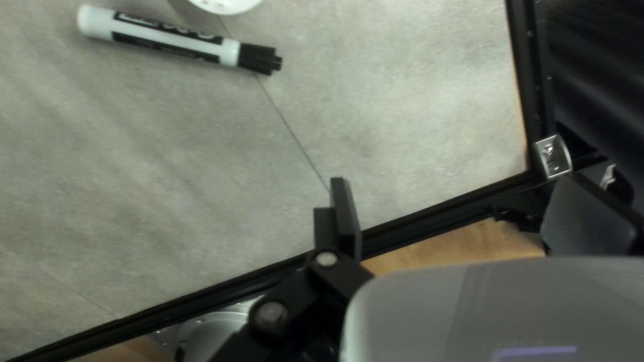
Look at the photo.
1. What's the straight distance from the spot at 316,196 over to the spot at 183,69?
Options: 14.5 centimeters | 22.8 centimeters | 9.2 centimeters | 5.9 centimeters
14.5 centimeters
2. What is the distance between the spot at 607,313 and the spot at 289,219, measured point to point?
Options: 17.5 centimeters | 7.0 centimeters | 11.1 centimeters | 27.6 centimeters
27.6 centimeters
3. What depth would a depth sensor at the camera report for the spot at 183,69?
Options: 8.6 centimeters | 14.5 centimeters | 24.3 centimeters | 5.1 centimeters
24.3 centimeters
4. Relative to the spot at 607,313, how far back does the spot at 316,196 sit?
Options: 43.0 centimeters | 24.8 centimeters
24.8 centimeters
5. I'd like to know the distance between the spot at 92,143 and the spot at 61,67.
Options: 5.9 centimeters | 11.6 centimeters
5.9 centimeters
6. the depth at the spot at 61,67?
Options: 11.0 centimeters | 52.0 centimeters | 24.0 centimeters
24.0 centimeters
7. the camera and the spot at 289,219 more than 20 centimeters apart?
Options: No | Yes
Yes
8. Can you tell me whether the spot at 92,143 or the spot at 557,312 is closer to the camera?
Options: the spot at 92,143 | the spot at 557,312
the spot at 557,312
